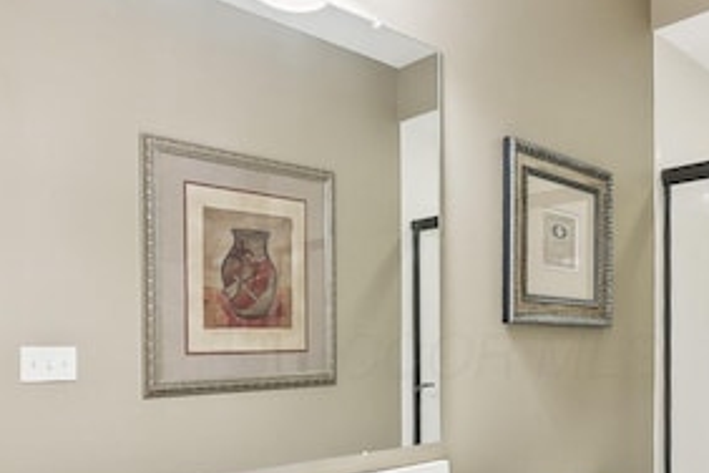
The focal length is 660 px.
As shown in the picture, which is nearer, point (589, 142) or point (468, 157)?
point (468, 157)

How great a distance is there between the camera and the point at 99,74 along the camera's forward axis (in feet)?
4.25

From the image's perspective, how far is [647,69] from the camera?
2420mm

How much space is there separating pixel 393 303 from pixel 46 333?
72 cm

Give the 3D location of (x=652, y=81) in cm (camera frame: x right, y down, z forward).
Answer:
(111, -57, 242)

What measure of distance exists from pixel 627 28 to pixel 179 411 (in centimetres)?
198

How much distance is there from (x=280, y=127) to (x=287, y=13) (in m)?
0.24

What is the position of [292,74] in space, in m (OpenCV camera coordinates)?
(-0.11, -0.33, 1.55)

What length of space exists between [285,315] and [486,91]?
2.86ft

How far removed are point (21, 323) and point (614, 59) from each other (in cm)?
195

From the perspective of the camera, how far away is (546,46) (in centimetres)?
206

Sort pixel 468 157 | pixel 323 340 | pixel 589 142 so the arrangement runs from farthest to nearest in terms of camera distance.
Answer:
pixel 589 142, pixel 468 157, pixel 323 340

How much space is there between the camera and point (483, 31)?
1907mm

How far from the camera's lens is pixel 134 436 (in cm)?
123

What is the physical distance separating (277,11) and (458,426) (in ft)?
3.40

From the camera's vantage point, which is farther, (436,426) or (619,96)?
(619,96)

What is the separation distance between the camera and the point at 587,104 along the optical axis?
215cm

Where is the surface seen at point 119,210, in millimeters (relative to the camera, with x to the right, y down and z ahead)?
(-383, -31, 1278)

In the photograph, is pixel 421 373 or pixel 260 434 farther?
pixel 421 373

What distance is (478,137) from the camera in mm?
1838

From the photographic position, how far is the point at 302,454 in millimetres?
1413

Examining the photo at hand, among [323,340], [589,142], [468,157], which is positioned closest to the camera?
[323,340]

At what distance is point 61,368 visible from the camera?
3.88 feet
